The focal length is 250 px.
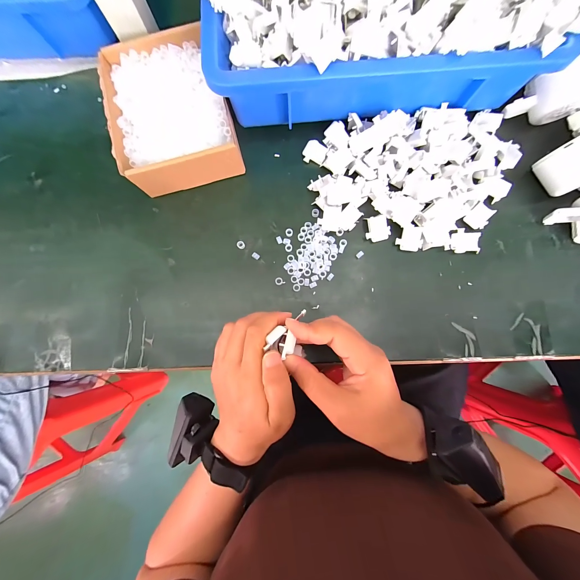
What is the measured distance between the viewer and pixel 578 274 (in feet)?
0.964

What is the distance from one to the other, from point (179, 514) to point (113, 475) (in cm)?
114.5

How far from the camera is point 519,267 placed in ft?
0.968

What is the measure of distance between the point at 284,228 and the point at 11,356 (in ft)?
1.213

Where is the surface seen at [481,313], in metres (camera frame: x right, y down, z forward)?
(0.225, 0.028, 0.289)

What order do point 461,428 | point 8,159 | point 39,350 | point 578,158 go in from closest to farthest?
point 461,428, point 578,158, point 39,350, point 8,159

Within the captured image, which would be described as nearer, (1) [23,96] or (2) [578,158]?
(2) [578,158]

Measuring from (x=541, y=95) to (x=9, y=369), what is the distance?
710 millimetres

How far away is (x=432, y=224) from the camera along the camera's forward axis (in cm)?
28.8

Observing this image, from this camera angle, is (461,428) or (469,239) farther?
(469,239)

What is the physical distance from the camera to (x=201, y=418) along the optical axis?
0.838ft

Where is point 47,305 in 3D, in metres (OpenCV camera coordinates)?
(-0.303, 0.019, 0.307)

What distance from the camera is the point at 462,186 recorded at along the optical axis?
28.0cm

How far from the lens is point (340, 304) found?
0.296m

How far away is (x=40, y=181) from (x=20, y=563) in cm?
193.4

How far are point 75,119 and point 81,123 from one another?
1.1 centimetres

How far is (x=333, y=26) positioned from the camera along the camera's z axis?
240 mm

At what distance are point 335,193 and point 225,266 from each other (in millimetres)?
164

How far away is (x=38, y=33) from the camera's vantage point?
307mm

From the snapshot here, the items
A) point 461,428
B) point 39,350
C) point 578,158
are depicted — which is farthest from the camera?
point 39,350

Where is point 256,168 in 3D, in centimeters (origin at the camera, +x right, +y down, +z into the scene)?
(-4.4, -16.0, 32.3)

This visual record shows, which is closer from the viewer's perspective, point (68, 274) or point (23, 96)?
point (68, 274)

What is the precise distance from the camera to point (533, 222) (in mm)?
301
